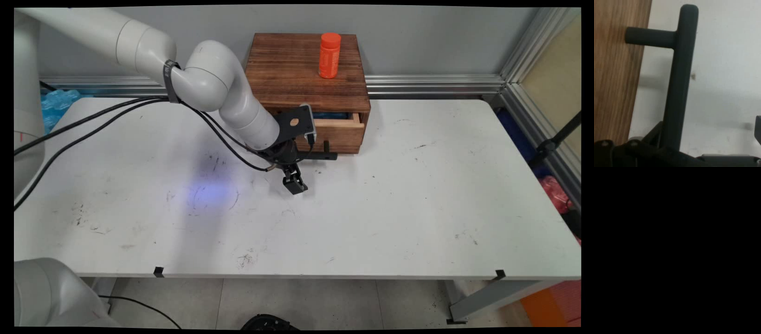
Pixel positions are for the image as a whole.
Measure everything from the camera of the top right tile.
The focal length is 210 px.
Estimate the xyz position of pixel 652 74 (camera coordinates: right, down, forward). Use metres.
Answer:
(-0.027, -0.010, 0.231)

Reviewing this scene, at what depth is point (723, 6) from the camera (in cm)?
23.3

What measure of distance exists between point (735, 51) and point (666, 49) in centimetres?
7.4

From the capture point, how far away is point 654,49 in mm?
235

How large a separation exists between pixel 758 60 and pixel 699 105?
76 millimetres

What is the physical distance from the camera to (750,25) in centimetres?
22.7

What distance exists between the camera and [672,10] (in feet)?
0.784

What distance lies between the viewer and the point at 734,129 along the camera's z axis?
214mm

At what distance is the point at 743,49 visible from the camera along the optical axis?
22.4 centimetres

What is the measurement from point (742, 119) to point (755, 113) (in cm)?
1.4

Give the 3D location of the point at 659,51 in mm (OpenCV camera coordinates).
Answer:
(-20, -35, 234)

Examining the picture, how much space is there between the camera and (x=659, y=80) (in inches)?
9.03

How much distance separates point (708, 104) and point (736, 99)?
0.029m

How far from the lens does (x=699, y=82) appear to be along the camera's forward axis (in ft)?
0.737
